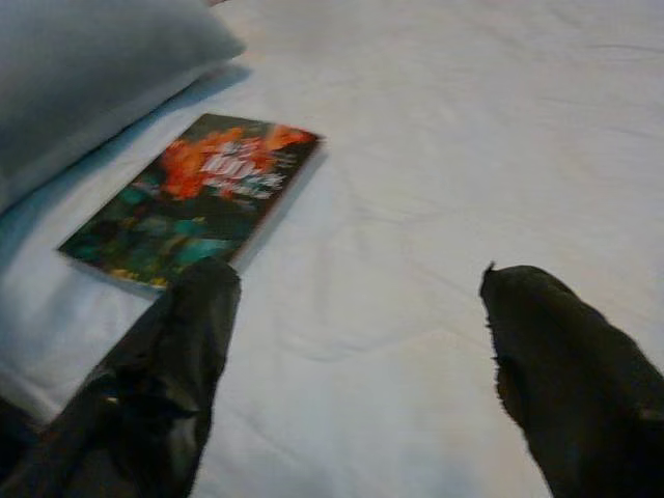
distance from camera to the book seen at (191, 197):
36.1 centimeters
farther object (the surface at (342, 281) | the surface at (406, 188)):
the surface at (406, 188)
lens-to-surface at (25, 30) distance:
33.1 centimeters
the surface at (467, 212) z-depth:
35.6 centimeters
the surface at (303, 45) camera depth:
56.4 centimeters
